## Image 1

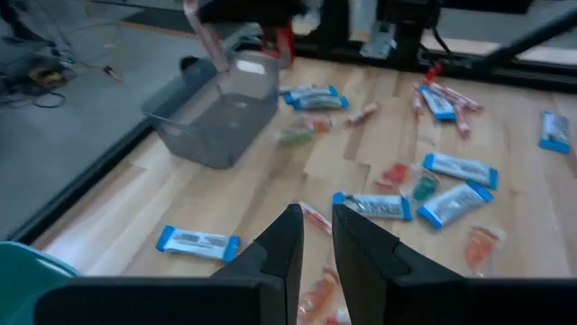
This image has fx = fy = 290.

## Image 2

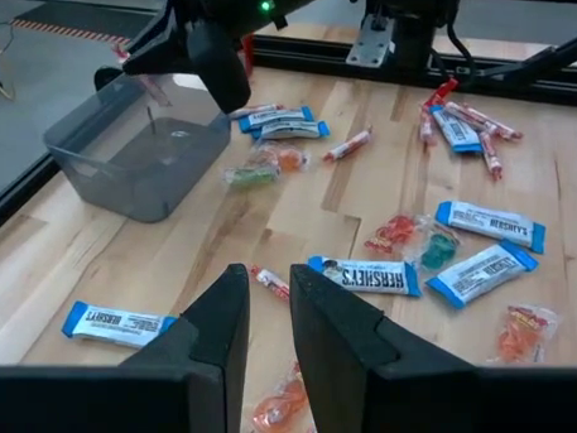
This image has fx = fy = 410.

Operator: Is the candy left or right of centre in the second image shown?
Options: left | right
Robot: right
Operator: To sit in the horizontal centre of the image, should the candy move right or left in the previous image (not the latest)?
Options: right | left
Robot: left
